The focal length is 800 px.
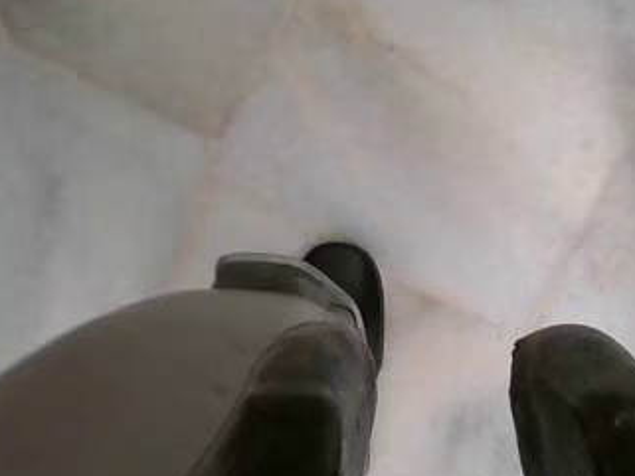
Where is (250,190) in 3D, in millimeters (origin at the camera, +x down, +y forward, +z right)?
(-35, 621, -51)

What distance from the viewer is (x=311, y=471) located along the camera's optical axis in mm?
62

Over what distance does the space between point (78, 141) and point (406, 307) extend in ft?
0.913

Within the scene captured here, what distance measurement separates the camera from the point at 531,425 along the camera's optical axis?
0.089 meters

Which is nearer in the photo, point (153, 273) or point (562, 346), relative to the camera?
point (562, 346)

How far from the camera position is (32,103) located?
2.053 ft

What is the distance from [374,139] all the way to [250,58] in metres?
0.111

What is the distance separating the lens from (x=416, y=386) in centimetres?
62.2

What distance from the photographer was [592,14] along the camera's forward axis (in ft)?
1.999

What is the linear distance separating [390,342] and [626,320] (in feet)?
0.623

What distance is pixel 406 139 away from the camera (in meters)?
0.616

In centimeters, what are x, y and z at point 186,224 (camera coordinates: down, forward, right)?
(-0.9, 62.3, -9.9)

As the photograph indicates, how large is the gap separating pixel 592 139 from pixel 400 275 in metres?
0.184

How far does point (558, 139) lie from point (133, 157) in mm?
325

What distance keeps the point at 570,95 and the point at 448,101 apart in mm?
96

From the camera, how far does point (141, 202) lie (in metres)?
0.624

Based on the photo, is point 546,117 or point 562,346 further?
point 546,117

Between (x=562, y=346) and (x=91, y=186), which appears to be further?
(x=91, y=186)

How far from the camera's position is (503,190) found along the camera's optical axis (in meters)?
0.616

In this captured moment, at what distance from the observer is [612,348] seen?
8.6 cm

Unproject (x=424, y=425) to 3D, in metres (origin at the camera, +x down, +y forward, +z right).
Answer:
(0.150, 0.623, 0.085)
